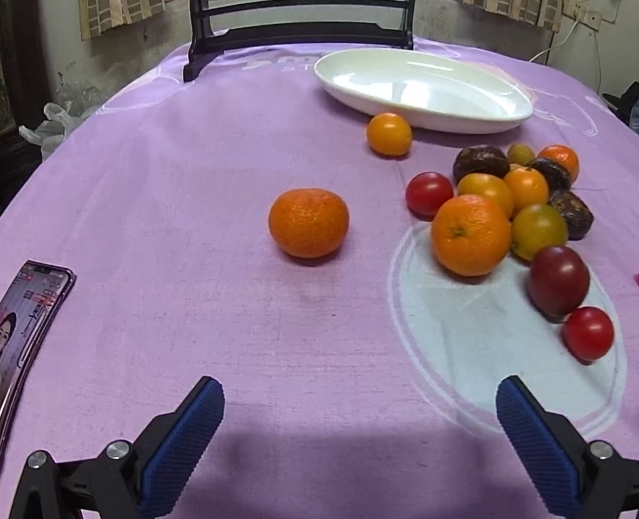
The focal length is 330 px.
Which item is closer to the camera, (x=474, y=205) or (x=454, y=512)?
(x=454, y=512)

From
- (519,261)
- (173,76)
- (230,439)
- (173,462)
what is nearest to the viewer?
(173,462)

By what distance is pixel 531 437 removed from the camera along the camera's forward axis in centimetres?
7.1

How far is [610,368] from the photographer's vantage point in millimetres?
129

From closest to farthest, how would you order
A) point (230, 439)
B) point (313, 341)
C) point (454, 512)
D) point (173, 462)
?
point (173, 462) → point (454, 512) → point (230, 439) → point (313, 341)

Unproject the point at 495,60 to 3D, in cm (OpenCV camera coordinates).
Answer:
(31.3, -38.5, 48.1)

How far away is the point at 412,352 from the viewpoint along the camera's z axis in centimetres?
14.9

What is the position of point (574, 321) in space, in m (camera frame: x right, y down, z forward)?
(0.133, 0.030, 0.134)

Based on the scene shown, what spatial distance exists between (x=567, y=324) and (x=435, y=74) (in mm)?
395

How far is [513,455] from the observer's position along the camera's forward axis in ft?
0.360

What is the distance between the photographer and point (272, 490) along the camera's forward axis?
11.0 centimetres

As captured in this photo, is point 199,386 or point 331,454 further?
point 331,454

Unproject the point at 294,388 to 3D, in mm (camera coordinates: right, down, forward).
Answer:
(-12, 57, 140)

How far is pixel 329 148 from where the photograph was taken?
10.54 inches

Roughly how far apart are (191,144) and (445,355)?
0.275m

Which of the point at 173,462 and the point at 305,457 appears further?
the point at 305,457

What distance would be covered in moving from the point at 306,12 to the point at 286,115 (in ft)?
3.013

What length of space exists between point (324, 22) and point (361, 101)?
0.305 m

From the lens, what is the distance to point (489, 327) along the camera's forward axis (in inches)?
6.08

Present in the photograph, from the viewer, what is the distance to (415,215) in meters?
0.212

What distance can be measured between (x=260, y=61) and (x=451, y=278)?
457mm

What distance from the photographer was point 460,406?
0.422 feet
